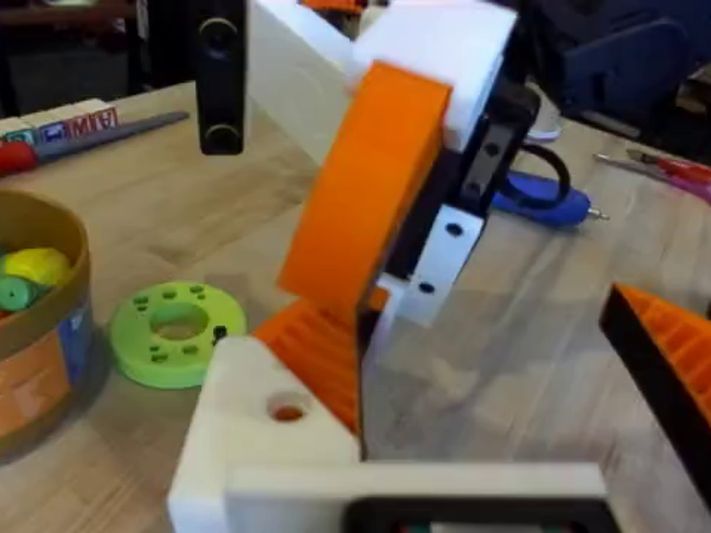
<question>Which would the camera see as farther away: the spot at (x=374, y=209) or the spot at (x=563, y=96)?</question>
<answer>The spot at (x=563, y=96).</answer>
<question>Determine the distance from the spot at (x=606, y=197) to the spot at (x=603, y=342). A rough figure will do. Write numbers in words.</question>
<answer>Twenty-nine centimetres.</answer>
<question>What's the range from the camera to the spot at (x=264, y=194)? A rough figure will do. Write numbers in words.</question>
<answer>Fifty-five centimetres.</answer>
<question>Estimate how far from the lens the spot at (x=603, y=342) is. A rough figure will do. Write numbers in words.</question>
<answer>Forty-four centimetres.</answer>
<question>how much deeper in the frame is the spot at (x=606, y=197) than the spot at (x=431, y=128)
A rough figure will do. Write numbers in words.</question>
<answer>Fifty-five centimetres.</answer>
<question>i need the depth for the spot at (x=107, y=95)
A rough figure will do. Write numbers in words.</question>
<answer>Two hundred seventy-three centimetres.</answer>
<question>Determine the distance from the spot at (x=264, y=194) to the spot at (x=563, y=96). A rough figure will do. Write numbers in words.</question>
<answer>Thirty-four centimetres.</answer>
